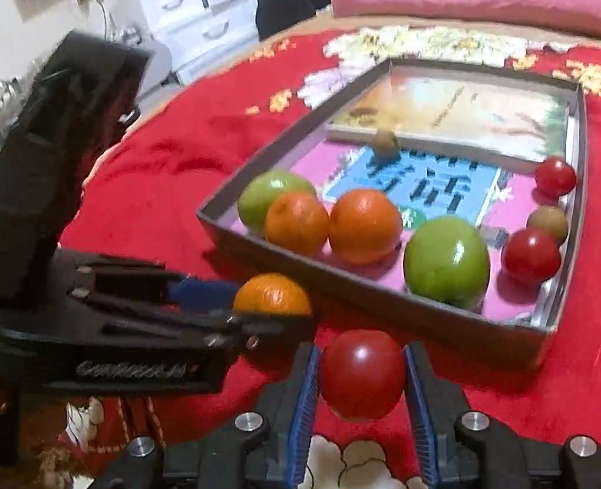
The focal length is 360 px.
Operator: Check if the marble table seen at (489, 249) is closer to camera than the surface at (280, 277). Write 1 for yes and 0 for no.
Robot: I can't tell, because I don't see any marble table.
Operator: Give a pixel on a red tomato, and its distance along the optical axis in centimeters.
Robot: (361, 372), 10 cm
